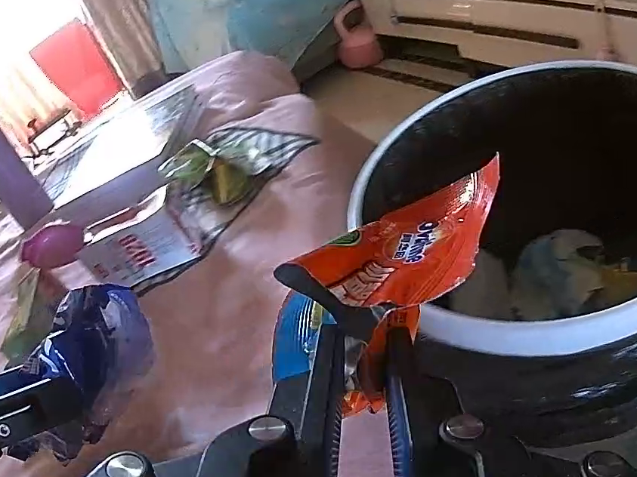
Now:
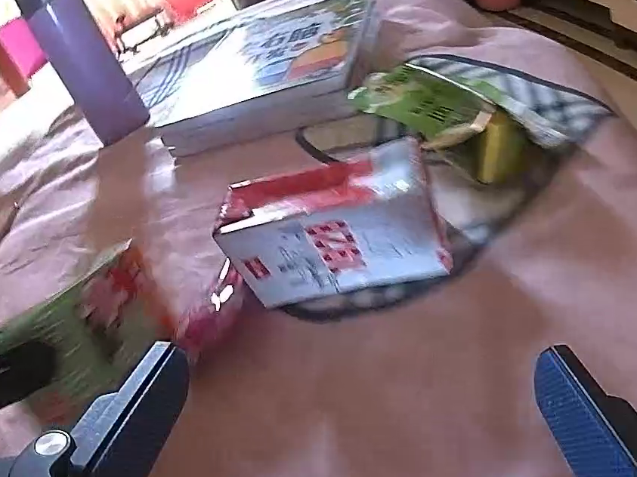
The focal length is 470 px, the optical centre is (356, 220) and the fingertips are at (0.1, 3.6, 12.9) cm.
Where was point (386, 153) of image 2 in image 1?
[155, 195]
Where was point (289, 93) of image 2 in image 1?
[131, 173]
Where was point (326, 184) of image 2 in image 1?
[129, 217]
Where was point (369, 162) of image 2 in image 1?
[147, 202]
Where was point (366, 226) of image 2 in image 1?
[147, 236]
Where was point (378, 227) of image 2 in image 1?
[153, 235]
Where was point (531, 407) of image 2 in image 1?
[223, 309]
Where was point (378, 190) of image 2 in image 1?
[146, 214]
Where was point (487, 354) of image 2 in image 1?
[209, 289]
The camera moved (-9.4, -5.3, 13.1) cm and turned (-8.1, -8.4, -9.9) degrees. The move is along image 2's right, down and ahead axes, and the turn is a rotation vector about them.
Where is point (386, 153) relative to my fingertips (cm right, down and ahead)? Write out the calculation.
Same point in image 1: (155, 195)
Lens distortion: too large to triangulate
Depth ≈ 17.2 cm
Right of the camera = (x - centre x) × depth / focal length = (386 - 356) × 17.2 / 470 = 1.1 cm
Down from the camera = (y - centre y) × depth / focal length = (153 - 220) × 17.2 / 470 = -2.5 cm
From the fingertips = (right, down, depth) - fingertips = (1.1, -2.5, 17.2) - (0.1, 3.6, 12.9) = (1.0, -6.1, 4.3) cm
Between the fingers? no
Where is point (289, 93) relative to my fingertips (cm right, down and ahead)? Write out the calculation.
Same point in image 1: (131, 173)
Lens distortion: too large to triangulate
Depth ≈ 28.8 cm
Right of the camera ≈ -4.3 cm
Down from the camera ≈ -8.1 cm
From the fingertips = (right, down, depth) - fingertips = (-4.3, -8.1, 28.8) - (0.1, 3.6, 12.9) = (-4.4, -11.7, 15.9) cm
Between the fingers? no
